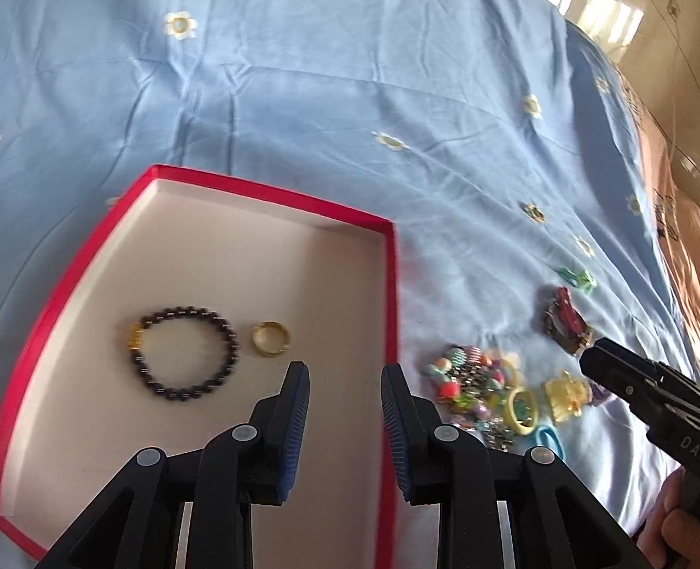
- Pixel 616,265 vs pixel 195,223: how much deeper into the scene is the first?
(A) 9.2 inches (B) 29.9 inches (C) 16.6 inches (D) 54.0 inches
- (A)
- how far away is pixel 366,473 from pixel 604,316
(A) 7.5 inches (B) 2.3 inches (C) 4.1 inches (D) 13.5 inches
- (D)
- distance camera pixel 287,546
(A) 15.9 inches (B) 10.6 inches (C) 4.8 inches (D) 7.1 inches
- (C)
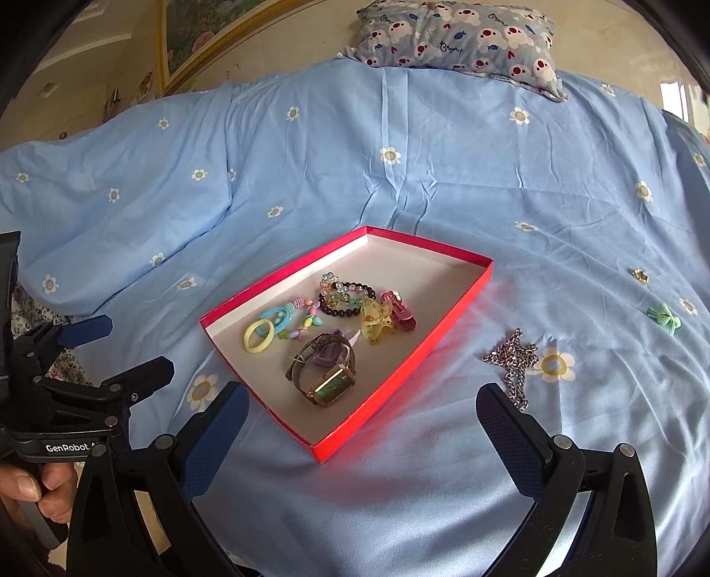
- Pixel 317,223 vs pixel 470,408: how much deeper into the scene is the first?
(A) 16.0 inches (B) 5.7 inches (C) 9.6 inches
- (A)
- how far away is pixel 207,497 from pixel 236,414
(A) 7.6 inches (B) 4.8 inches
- (B)
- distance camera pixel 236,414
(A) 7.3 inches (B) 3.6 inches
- (B)
